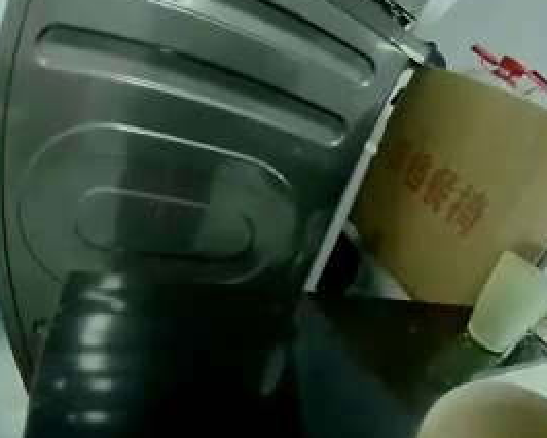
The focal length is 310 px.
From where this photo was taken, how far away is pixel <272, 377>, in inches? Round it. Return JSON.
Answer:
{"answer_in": 7}
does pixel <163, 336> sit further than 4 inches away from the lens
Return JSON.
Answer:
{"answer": true}
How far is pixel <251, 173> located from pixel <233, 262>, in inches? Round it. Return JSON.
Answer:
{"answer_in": 6}
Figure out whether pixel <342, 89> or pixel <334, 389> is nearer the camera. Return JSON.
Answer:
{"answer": "pixel <334, 389>"}
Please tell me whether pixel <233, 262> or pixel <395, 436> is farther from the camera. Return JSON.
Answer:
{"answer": "pixel <233, 262>"}
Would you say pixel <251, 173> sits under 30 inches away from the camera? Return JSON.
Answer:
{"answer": true}
